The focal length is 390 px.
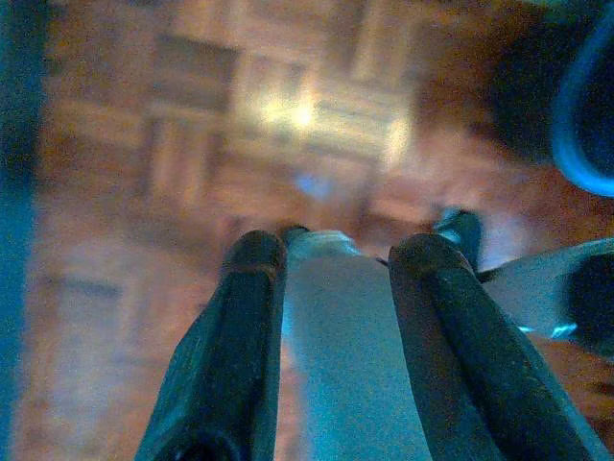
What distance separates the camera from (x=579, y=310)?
0.373m

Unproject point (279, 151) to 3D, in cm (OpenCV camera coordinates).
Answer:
(-4.7, -12.5, 63.0)

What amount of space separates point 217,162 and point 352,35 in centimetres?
28.9

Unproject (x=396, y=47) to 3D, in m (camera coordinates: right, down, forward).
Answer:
(0.137, -0.284, 0.614)

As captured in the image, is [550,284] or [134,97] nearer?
[550,284]

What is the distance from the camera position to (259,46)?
0.604m

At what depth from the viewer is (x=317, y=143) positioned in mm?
632

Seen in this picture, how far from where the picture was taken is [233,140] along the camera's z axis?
0.625 metres

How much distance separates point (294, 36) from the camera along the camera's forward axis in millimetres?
604

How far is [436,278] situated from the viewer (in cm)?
7.7

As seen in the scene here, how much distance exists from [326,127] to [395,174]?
137 mm

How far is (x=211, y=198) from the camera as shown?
0.639 meters

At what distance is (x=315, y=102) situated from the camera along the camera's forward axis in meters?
0.622

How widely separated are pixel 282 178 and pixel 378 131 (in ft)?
0.565

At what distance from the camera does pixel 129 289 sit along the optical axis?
66.3 cm

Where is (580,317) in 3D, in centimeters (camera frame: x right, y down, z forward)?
(25.8, 8.4, 37.2)

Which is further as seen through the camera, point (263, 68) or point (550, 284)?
point (263, 68)

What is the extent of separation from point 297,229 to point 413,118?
260 mm

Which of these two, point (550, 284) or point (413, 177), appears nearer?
point (550, 284)

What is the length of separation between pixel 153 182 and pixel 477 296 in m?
0.634

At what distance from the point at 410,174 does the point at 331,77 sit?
0.201 meters
